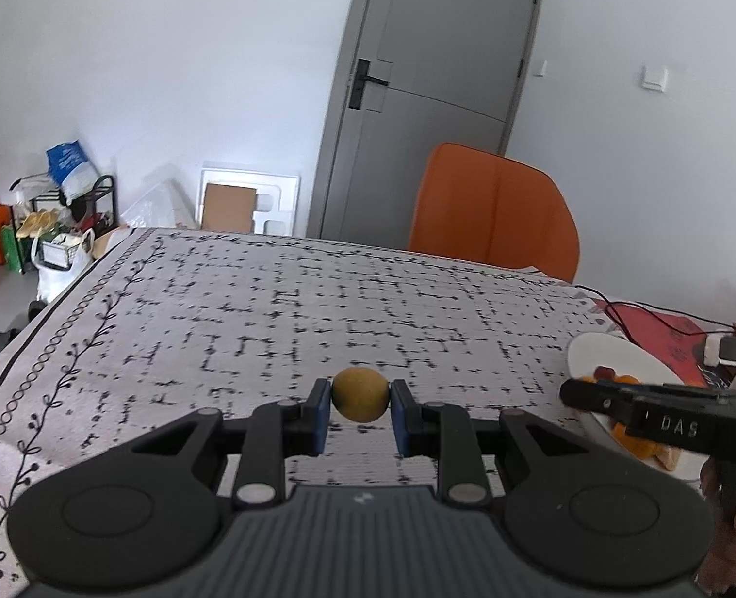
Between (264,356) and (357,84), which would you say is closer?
(264,356)

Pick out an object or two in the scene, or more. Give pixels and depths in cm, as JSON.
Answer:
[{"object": "small yellow-brown fruit", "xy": [360, 395], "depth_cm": 13.3}, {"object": "grey door", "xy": [439, 105], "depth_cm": 140.5}, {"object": "orange chair", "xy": [497, 212], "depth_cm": 75.5}, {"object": "patterned tablecloth", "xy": [279, 318], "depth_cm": 29.9}, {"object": "rack", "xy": [60, 207], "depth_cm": 117.1}]

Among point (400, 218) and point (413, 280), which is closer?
point (413, 280)

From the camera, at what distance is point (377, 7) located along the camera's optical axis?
1147 mm

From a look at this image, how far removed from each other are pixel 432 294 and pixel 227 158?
4.475 ft

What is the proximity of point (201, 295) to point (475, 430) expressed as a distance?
0.281 m

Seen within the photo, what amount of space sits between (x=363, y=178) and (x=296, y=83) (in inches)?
20.38

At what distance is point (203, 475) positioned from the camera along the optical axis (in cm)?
6.8

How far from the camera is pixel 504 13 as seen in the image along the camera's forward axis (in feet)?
3.864

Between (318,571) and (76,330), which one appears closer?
(318,571)

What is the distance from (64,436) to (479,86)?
5.699 feet

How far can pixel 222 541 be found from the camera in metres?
0.044

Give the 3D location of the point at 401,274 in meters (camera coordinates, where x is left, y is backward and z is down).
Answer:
(-0.040, -0.424, -0.028)

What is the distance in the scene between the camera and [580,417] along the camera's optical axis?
0.248m

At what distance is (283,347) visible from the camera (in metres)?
0.268

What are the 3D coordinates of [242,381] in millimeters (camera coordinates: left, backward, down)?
(83, -227, 55)

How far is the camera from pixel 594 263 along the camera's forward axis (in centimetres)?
101.4

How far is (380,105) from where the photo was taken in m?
1.380
